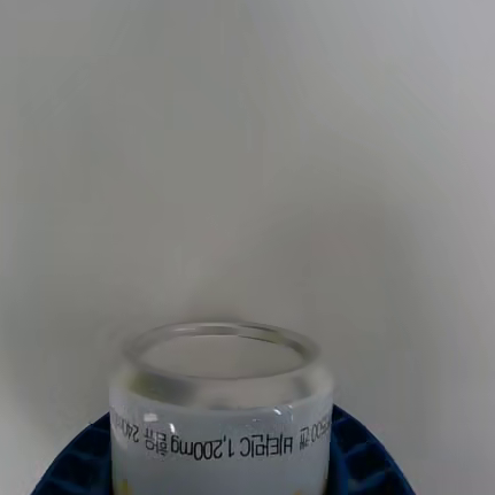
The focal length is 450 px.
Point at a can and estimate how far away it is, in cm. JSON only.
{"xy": [219, 466], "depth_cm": 8.6}
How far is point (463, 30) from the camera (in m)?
0.118
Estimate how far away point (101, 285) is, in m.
0.134
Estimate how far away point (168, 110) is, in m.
0.125
